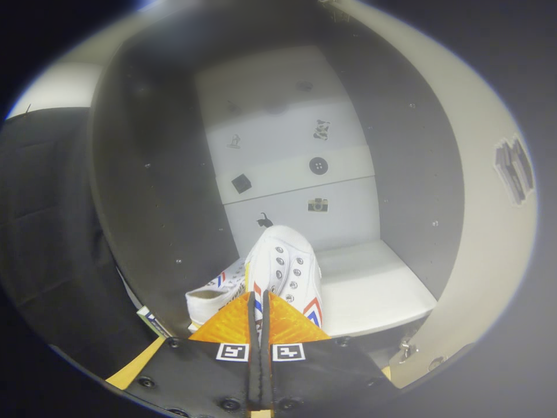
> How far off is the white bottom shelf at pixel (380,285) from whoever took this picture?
about 22.7cm
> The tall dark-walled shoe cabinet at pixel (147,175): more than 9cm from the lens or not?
yes
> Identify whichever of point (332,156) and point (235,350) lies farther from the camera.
point (332,156)
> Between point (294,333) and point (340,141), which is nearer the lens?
point (294,333)
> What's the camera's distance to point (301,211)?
about 38.9cm
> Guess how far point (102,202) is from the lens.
about 12.8cm
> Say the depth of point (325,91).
about 33.2cm
